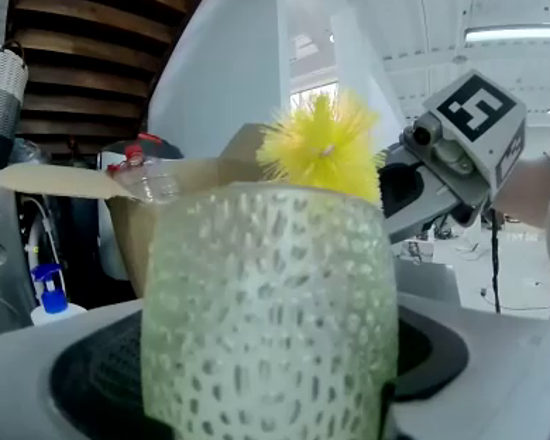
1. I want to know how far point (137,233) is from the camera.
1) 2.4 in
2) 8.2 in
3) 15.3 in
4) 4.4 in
3
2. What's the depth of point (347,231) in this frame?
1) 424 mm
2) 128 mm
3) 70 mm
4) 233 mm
3
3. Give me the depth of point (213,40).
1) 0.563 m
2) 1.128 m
2
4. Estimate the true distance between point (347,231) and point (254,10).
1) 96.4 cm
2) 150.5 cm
2
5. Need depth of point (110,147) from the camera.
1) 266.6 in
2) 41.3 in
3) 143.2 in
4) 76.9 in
2
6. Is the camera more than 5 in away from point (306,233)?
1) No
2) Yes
1
